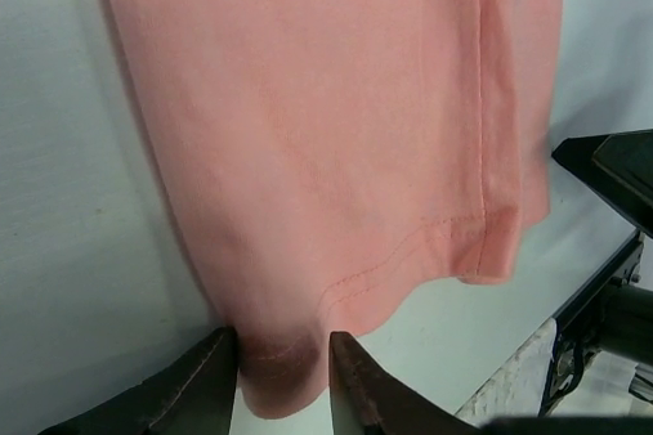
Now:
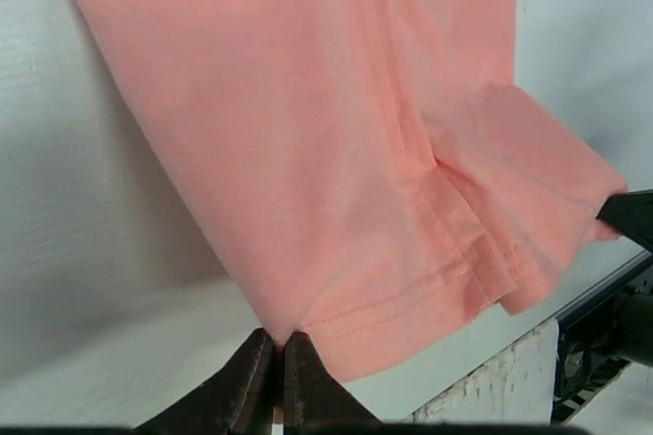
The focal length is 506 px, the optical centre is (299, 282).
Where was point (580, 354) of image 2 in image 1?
[571, 352]
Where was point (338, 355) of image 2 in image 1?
out of view
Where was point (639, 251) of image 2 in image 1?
[624, 238]
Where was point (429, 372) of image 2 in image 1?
[444, 399]
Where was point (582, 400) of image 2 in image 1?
[563, 394]
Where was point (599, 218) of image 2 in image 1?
moved
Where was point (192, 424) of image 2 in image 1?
on the gripper
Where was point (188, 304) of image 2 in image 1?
hidden
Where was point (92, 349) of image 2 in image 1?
out of view
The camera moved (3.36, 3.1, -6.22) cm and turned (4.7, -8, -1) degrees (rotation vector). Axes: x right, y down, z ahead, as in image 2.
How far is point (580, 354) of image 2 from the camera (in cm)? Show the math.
Match in image 1: (571, 352)
Lens distortion: small
Corrected for the turn = (571, 352) rotated by (-4.7, 8, 1) degrees = (674, 410)
Parallax in x = 674 − 580 = 94 px
Pixels from centre = 674 − 299 = 375 px
Depth = (focal length × move right − pixels from centre × move ahead) / parallax = (506 × 3.36 − 375 × (-6.22)) / 94 = (1700.16 − (-2332.5)) / 94 = 4032.66 / 94 = 42.9 cm
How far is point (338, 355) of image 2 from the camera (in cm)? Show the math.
Match in image 1: out of view, so can't triangulate
Depth ≈ 17.4 cm
